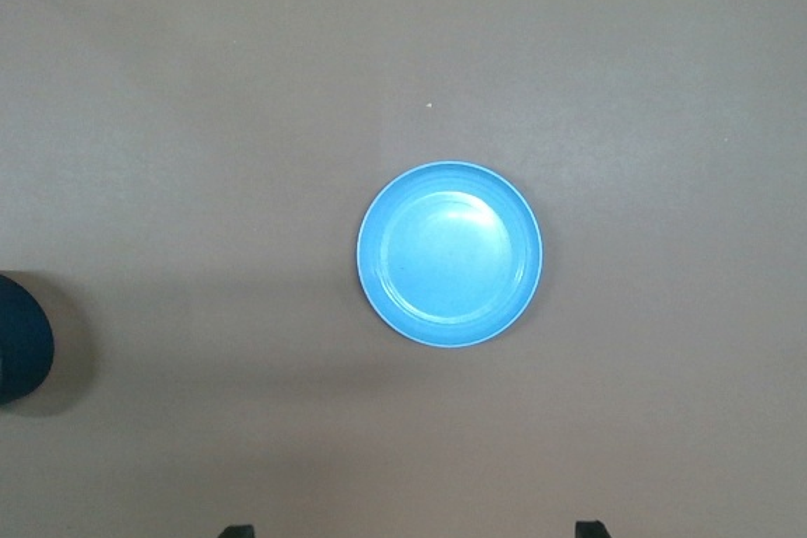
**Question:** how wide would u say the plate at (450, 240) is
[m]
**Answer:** 0.197 m

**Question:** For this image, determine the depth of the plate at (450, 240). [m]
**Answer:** 0.588 m

